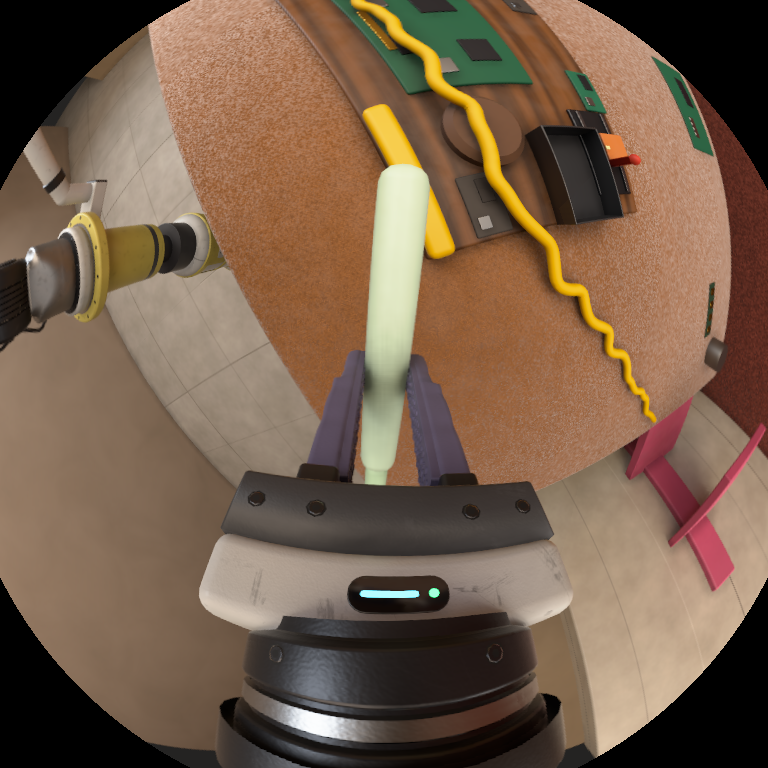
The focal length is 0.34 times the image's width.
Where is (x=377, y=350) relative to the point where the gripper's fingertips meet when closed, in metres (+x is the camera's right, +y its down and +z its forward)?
(-0.005, -0.005, -0.031)

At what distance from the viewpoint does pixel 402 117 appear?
198 millimetres

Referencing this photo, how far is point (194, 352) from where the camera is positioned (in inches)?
45.89

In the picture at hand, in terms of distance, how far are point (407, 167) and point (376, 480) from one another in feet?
0.679

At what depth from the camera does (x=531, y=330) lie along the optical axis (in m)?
0.353

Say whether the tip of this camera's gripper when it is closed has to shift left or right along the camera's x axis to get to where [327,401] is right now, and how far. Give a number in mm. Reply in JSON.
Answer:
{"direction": "left", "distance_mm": 26}

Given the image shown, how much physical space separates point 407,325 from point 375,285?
26mm

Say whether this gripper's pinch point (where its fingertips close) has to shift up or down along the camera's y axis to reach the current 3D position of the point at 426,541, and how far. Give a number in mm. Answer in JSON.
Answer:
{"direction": "down", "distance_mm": 47}

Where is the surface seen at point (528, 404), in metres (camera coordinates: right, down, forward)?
(0.264, 0.038, 0.423)

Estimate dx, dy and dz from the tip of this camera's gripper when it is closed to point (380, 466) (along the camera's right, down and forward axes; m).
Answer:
(-0.004, 0.072, 0.011)

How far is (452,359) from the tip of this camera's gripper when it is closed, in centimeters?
23.7

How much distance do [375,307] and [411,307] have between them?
1.8 centimetres

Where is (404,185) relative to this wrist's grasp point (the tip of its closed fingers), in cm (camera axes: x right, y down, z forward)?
(0.8, -7.7, -7.4)

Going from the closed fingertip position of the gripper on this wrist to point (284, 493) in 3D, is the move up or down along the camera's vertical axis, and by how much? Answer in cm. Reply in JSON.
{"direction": "down", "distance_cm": 4.0}

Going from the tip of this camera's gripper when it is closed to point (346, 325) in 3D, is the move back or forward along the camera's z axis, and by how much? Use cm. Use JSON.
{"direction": "forward", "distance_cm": 18.6}

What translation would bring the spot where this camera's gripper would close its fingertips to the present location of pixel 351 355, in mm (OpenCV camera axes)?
(-21, -4, -14)

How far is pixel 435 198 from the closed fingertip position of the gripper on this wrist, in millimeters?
222

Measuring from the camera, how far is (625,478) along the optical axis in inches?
25.44

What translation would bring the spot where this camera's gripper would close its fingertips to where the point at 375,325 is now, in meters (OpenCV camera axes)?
(-0.006, -0.017, -0.037)

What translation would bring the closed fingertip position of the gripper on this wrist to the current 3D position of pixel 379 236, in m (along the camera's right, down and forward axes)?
(-0.003, -0.057, -0.058)
